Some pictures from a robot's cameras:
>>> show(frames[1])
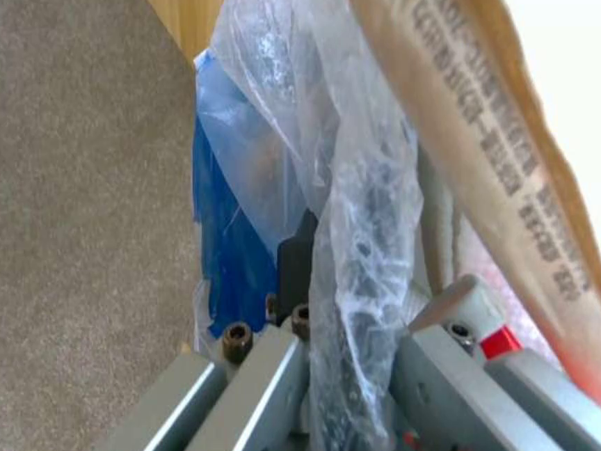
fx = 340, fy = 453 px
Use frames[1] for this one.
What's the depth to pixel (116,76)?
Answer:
Approximately 496 millimeters
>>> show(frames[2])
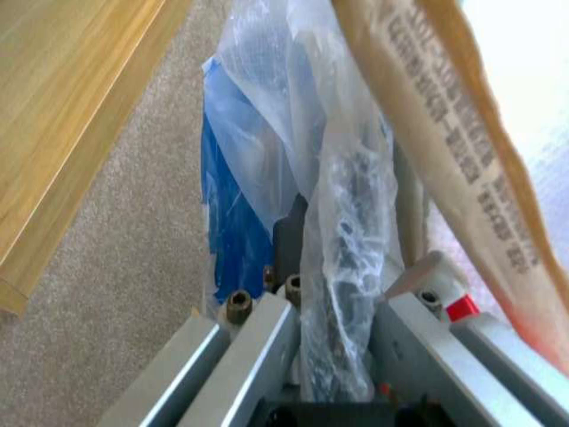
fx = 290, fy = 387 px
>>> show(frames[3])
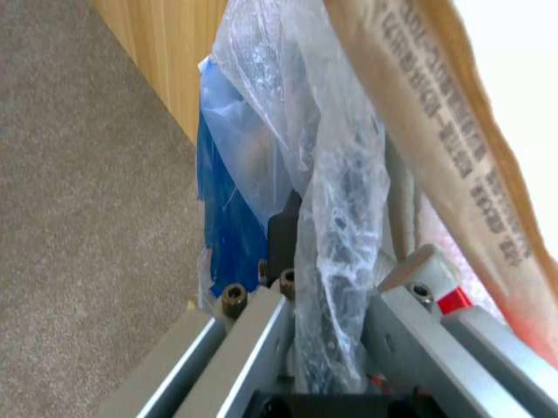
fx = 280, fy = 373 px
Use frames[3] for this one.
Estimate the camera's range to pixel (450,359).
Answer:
Approximately 71 millimeters
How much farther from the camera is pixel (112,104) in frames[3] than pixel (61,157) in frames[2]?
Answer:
104 millimeters
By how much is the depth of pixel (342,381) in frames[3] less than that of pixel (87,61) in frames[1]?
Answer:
401 millimeters
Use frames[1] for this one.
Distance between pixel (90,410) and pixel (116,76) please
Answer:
Approximately 349 millimeters
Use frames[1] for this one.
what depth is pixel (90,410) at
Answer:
Approximately 380 millimeters
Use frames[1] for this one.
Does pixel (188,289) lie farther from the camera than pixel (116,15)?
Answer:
No
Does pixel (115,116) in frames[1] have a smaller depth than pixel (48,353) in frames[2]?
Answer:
No
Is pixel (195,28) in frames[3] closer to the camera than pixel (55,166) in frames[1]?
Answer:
Yes
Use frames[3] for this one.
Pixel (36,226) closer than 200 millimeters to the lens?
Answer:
No
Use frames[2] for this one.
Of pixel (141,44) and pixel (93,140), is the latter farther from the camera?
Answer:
No
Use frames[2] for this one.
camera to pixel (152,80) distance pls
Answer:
Approximately 509 millimeters
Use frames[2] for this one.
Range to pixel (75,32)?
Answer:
Approximately 456 millimeters
